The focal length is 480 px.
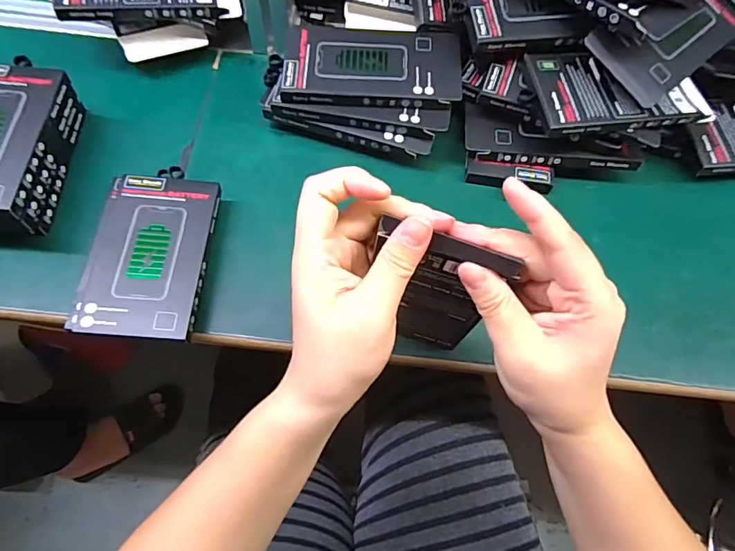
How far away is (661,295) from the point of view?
1.263 feet

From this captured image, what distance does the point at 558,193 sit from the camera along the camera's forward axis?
1.379ft

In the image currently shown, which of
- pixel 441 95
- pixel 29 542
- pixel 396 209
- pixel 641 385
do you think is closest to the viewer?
pixel 396 209

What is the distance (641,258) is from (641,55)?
16.2cm

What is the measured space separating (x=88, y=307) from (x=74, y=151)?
170mm

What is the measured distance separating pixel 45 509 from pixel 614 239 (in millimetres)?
1080

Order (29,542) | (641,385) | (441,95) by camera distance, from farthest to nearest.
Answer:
1. (29,542)
2. (441,95)
3. (641,385)

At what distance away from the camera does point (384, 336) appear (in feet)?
0.786

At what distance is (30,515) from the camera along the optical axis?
0.894 meters

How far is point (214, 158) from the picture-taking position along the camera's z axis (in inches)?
16.50

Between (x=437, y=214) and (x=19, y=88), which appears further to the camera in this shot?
(x=19, y=88)

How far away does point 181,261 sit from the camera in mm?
348

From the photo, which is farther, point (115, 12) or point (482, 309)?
point (115, 12)

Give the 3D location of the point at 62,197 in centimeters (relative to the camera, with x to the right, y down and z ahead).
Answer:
(-25.4, -6.5, 39.6)

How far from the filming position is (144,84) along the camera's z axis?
451 millimetres

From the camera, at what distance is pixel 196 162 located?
41.4 centimetres

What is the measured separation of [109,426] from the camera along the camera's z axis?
910 mm

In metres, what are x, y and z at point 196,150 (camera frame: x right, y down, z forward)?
(-0.151, -0.110, 0.421)

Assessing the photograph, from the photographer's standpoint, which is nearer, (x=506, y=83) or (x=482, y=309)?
(x=482, y=309)

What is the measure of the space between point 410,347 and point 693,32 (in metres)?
0.349

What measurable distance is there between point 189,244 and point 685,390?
1.269 feet

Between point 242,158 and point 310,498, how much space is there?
369 millimetres

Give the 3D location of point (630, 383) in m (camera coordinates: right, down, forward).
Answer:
(0.195, 0.080, 0.354)
